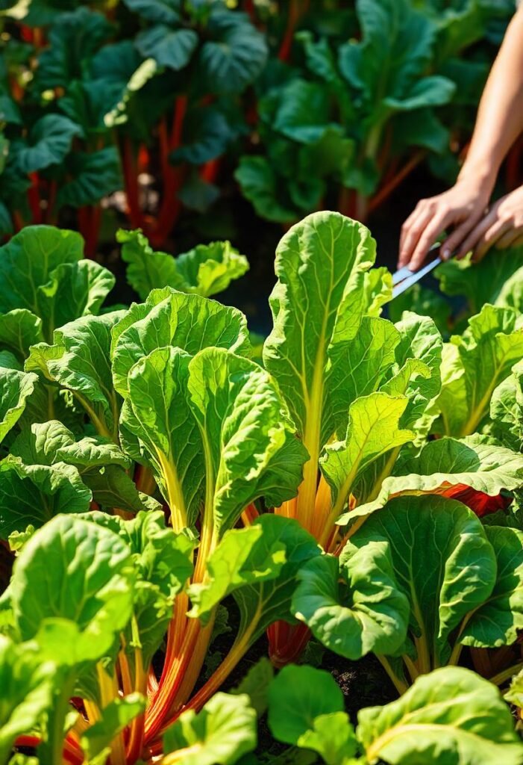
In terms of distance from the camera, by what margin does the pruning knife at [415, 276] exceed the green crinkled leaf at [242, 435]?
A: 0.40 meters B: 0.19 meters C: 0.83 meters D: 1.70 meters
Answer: A: 0.40 meters
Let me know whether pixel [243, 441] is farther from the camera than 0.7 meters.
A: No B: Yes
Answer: B: Yes
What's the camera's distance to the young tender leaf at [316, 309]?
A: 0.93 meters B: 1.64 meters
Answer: B: 1.64 meters
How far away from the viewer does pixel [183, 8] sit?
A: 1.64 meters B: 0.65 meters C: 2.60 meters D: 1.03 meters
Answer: C: 2.60 meters
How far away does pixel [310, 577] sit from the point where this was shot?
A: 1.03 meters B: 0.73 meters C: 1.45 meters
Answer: C: 1.45 meters
